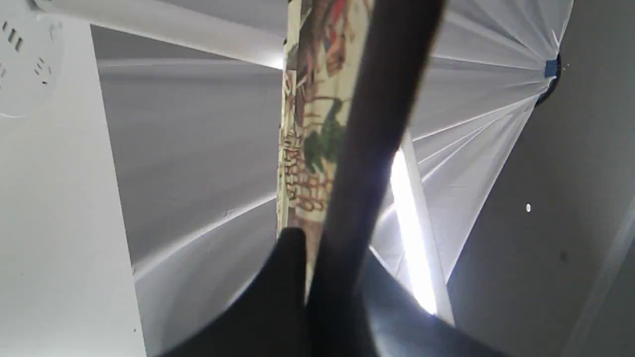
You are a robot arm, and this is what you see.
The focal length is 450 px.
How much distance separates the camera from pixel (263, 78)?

1.34 m

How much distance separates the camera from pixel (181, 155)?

1.42 m

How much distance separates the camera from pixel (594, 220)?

3.33 m

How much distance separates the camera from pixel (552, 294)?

3.54 m

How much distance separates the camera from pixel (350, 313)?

0.08 m

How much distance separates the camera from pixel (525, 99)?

1.51 m

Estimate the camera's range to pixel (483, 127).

1.54 m

